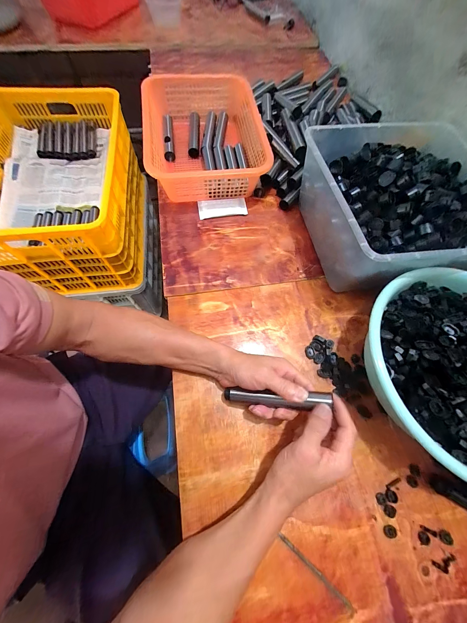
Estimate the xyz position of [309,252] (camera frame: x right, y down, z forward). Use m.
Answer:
(0.163, -0.126, 0.487)

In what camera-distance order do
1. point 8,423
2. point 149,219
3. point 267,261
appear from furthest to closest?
1. point 149,219
2. point 267,261
3. point 8,423

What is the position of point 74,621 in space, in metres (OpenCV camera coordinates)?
(-0.224, 0.436, 0.321)

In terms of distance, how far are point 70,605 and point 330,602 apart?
0.365 metres

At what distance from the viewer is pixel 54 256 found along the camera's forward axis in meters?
0.624

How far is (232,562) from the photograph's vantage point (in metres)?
0.247

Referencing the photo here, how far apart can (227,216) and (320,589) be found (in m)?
0.614

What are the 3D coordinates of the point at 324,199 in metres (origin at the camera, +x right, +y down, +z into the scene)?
(0.168, -0.206, 0.421)

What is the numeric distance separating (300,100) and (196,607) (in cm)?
101.4

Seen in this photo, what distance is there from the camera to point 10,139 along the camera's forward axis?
30.24 inches

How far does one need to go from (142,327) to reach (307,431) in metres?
0.267

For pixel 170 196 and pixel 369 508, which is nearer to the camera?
pixel 369 508

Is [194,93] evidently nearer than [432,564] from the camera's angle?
No

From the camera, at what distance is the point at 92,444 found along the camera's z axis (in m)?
0.421

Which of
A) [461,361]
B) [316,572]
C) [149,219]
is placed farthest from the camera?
[149,219]

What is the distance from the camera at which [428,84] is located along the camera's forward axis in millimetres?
495

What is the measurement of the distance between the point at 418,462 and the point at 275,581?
25.8cm

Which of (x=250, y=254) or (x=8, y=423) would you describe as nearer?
(x=8, y=423)

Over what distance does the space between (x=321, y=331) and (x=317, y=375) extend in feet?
0.270

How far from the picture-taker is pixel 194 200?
511 mm

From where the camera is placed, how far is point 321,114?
56.7 cm

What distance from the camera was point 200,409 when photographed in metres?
0.362

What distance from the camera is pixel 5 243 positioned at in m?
0.560
